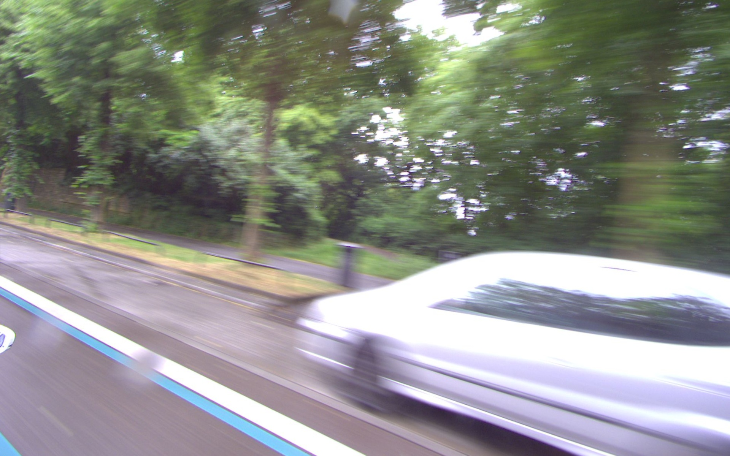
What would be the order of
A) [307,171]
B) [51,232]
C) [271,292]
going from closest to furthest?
[271,292] < [51,232] < [307,171]

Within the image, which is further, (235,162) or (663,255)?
(235,162)

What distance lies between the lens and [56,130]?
18997 mm

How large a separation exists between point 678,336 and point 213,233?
1762 cm

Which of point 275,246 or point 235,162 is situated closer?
point 275,246

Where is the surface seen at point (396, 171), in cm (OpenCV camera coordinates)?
(214, -460, 2668)

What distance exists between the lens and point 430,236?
17.5 metres

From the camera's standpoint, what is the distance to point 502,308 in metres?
4.31

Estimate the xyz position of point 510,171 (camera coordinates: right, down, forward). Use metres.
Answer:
(6.57, -2.94, 17.10)

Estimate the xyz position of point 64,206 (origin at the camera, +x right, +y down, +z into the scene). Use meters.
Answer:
(-21.02, -2.15, 26.07)

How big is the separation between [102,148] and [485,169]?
14279 millimetres

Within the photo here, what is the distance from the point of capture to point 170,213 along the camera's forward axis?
67.6ft

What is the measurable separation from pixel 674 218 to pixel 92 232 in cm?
1616

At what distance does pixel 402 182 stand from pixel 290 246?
13.2 meters

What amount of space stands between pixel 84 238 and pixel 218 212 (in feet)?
21.8

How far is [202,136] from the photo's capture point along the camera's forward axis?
58.8 ft

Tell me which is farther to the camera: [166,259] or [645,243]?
[166,259]

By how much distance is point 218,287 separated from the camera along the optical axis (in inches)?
315

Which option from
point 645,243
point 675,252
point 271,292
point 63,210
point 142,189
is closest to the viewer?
point 645,243

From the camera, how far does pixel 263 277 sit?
883 cm

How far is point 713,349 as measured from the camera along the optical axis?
8.01ft

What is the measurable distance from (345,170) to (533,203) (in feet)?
44.1

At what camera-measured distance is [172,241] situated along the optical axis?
16.2 meters
